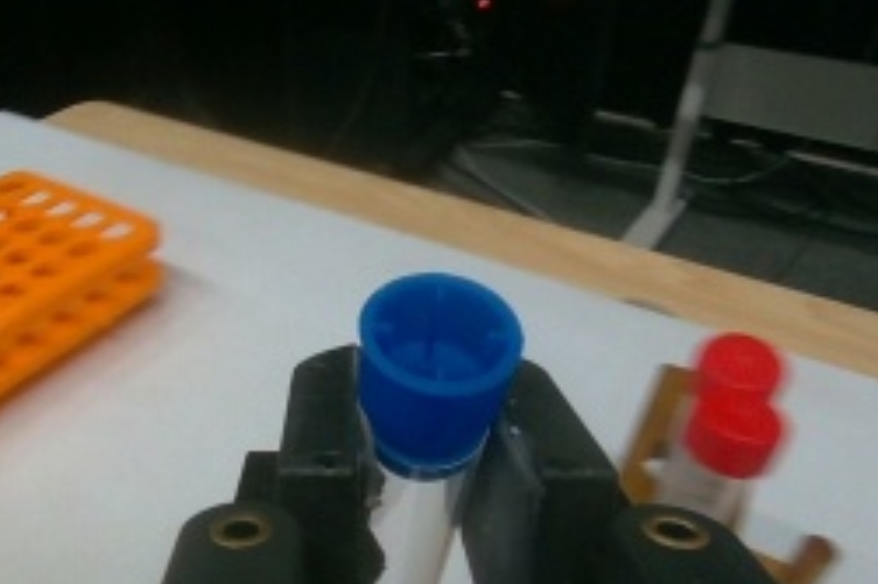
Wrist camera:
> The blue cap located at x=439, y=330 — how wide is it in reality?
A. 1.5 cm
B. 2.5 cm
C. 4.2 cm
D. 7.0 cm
A
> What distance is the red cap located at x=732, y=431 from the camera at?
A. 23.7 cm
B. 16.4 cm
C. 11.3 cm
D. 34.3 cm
B
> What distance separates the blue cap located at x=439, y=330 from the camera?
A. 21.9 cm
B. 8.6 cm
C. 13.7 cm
B
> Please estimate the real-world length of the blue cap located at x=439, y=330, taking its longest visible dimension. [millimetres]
23 mm
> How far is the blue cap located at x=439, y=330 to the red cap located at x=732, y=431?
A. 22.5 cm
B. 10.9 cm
B
